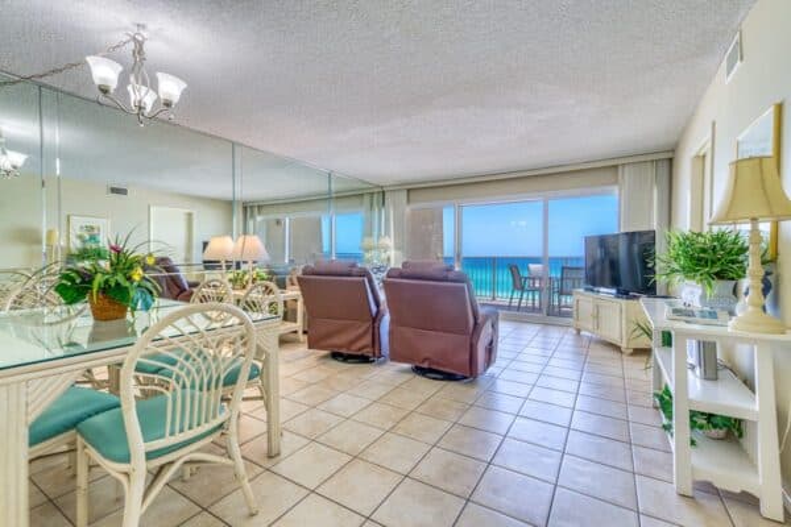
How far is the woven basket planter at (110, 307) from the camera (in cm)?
168.0
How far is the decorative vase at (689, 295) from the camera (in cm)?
215.7
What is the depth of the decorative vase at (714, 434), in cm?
181.3
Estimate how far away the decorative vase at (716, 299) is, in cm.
190.8
